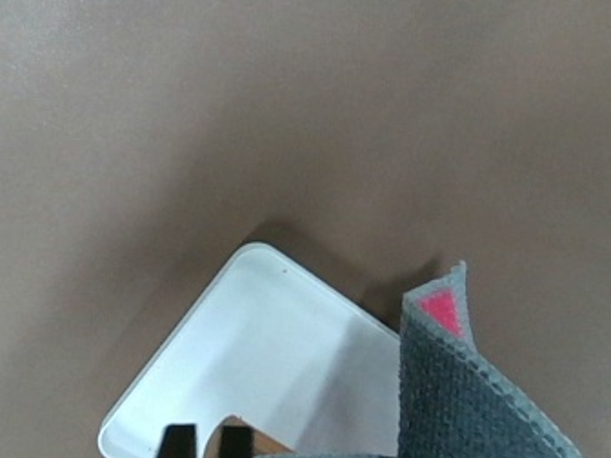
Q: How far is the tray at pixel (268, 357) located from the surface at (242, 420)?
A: roughly 1.1 inches
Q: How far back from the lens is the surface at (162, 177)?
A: roughly 10.0 inches
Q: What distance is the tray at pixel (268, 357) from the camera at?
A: roughly 10.9 inches
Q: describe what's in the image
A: A wrist camera view of a plain brownish surface with a white tray at the bottom, a dark grey-blue fabric-like item with a pink patch beside it, and dark gripper tips at the bottom edge.
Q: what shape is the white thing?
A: Rectangular with rounded corners
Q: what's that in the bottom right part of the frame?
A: It's a dark grey-blue piece of what looks like fabric, with a stitched edge and a pink patch near its tip.
